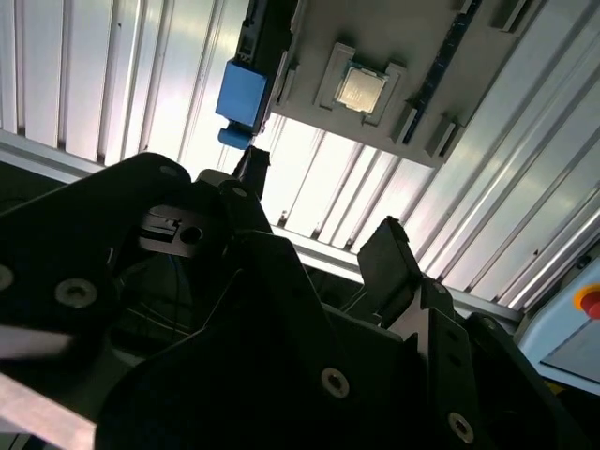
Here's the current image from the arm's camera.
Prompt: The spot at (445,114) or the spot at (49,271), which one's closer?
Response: the spot at (49,271)

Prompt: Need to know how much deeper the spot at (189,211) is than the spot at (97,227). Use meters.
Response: 0.021 metres

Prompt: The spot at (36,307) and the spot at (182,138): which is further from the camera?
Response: the spot at (182,138)

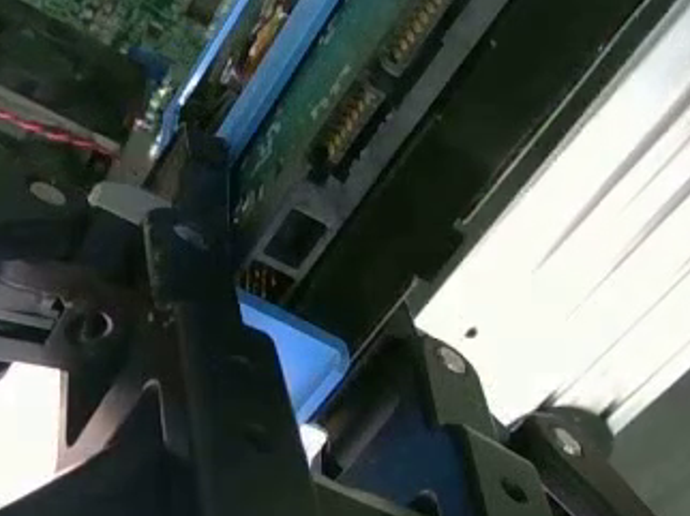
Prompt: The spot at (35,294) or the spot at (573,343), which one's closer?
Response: the spot at (35,294)

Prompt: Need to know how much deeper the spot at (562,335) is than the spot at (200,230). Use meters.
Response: 0.457 metres

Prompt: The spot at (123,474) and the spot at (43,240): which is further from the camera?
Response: the spot at (43,240)

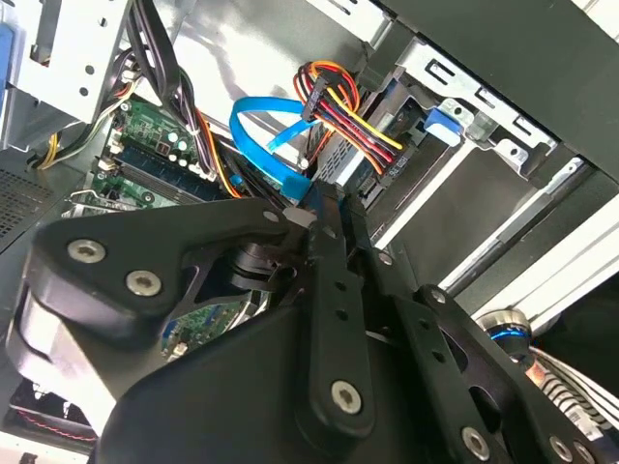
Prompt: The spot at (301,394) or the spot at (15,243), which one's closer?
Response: the spot at (301,394)

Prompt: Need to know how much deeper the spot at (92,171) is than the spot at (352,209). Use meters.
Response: 0.203 metres

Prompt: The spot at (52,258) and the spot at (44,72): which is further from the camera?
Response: the spot at (44,72)

